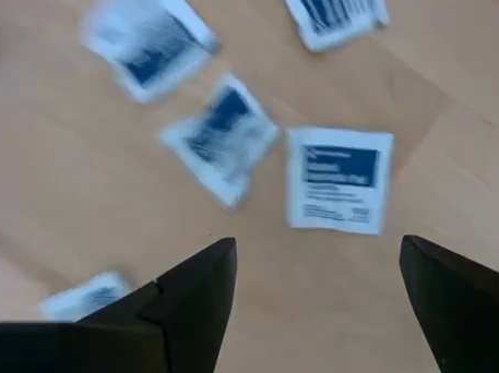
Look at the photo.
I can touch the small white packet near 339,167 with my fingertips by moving 1.6 centimetres right, 0.6 centimetres up and 6.7 centimetres forward.
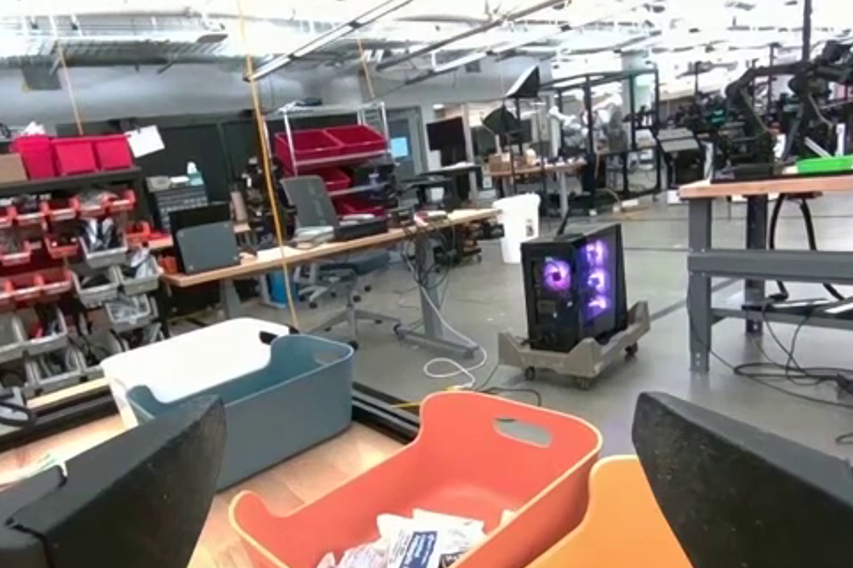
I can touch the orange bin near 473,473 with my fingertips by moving 6.6 centimetres right, 20.8 centimetres down and 27.1 centimetres forward.
